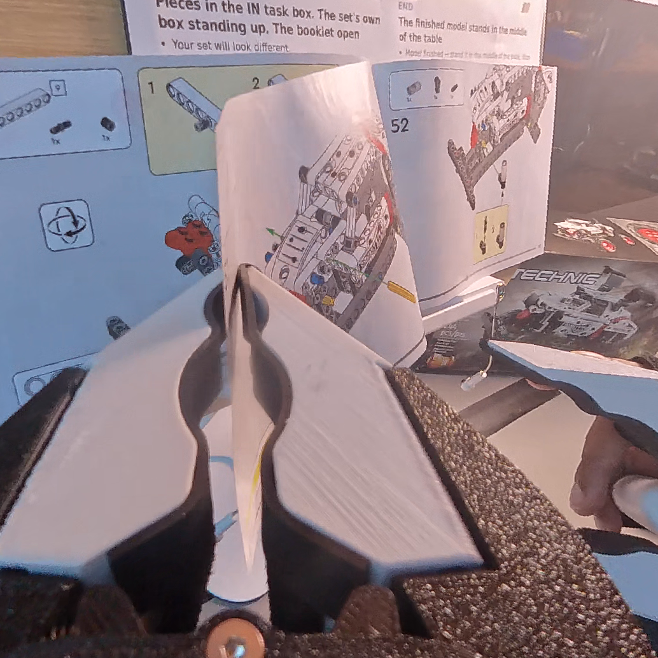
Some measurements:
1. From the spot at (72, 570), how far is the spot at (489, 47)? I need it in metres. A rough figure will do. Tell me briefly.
Measured point to point, the spot at (72, 570) and the spot at (489, 47) are 0.34 metres apart.
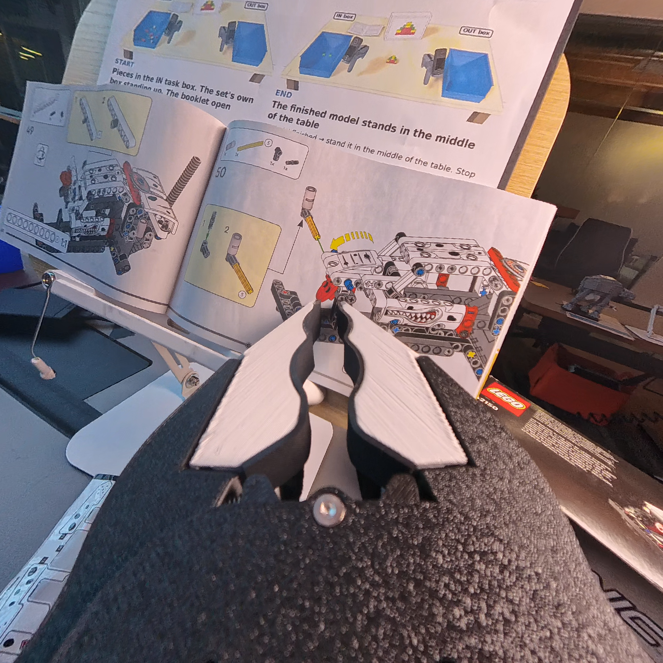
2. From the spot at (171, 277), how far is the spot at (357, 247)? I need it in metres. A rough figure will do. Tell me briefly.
Measured point to point, the spot at (171, 277) and the spot at (357, 247) are 0.12 metres apart.
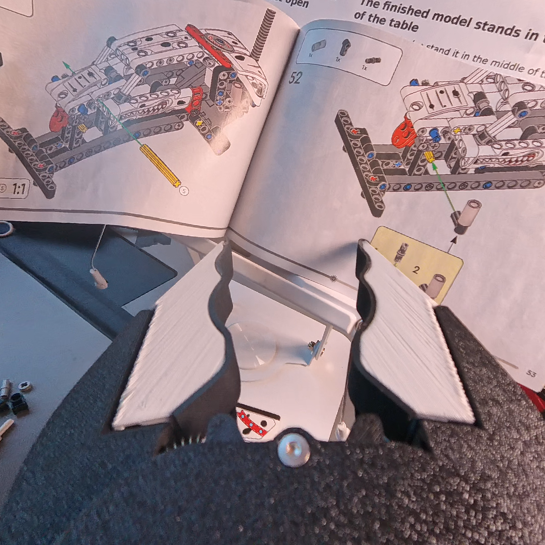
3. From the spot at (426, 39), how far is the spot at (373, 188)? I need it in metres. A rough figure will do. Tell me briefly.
Measured point to point, the spot at (426, 39) and the spot at (373, 188) are 0.08 metres apart.
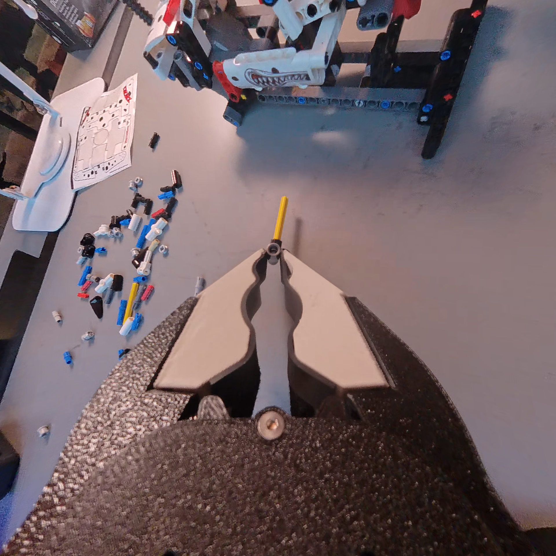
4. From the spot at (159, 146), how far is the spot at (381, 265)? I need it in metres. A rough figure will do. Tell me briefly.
Measured point to point, the spot at (159, 146) and the spot at (381, 265) are 0.25 metres apart.
